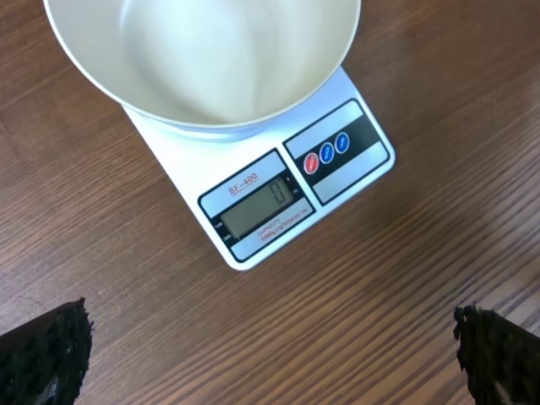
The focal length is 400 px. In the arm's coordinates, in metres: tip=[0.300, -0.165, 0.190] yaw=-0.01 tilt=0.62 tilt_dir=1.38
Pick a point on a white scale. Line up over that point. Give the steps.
White scale: pixel (262, 184)
Spot straight below the gripper: (247, 272)
Error right in the image ≈ 0.008 m
Error up in the image ≈ 0.062 m
Image right, in the arm's axes = (cos(yaw), sin(yaw)) = (cos(-0.01), sin(-0.01)) = (1.000, -0.010)
Image up, in the arm's axes = (-sin(yaw), cos(yaw)) = (0.010, 1.000)
Move = error right × image right + error up × image up = 0.008 × (1.000, -0.010) + 0.062 × (0.010, 1.000) = (0.009, 0.062) m
New position = tip + move = (0.300, -0.165) + (0.009, 0.062) = (0.309, -0.103) m
Length of the move = √(0.009² + 0.062²) = 0.063 m
Lined up already (within 0.02 m)? 0.063 ≥ 0.02, so no
